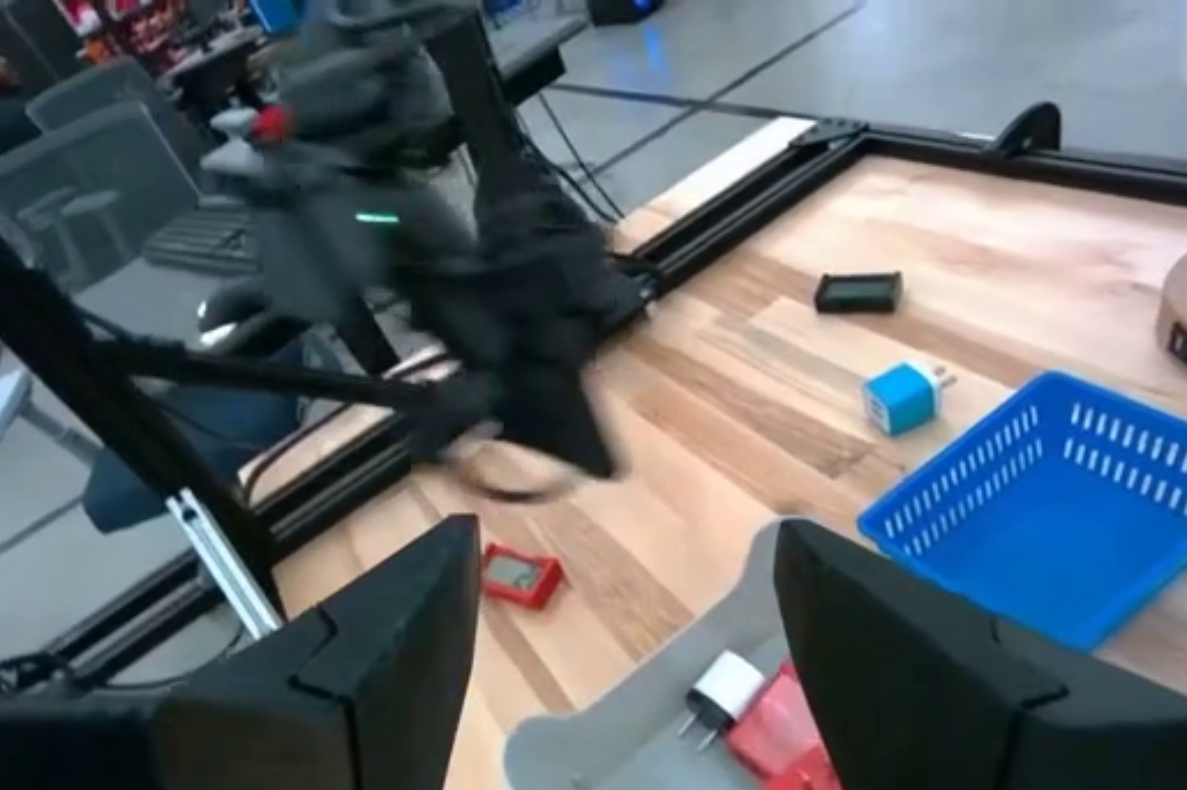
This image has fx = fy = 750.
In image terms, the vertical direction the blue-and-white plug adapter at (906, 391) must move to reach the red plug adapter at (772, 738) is down.
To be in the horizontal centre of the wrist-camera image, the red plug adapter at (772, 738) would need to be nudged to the left.
